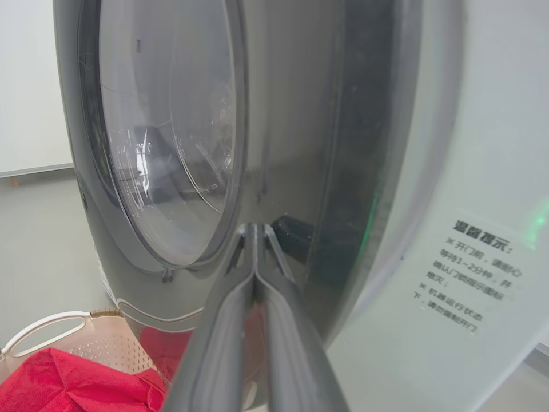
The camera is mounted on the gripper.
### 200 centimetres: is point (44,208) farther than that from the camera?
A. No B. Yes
A

